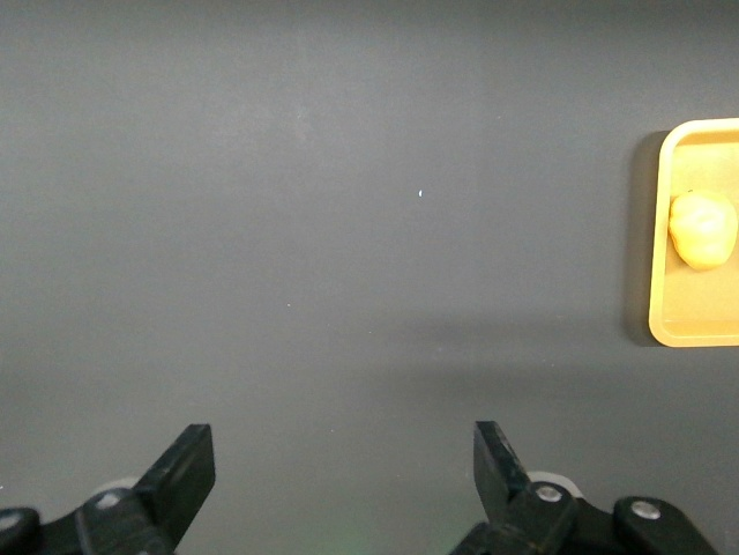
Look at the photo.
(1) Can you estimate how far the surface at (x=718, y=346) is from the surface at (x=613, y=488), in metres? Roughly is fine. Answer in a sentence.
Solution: Measured point to point, the surface at (x=613, y=488) and the surface at (x=718, y=346) are 0.23 metres apart.
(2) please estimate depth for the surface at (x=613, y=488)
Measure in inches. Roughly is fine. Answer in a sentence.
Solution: Looking through the camera, the surface at (x=613, y=488) is about 24 inches away.
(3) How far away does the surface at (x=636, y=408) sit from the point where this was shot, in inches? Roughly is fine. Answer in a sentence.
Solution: In this image, the depth of the surface at (x=636, y=408) is roughly 23 inches.
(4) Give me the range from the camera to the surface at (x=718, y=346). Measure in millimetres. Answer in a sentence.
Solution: The distance between the lens and the surface at (x=718, y=346) is 564 millimetres.
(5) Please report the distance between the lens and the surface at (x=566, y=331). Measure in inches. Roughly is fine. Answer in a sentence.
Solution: In camera coordinates, the surface at (x=566, y=331) has a depth of 22 inches.
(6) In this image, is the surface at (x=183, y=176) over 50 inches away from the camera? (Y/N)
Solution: N.
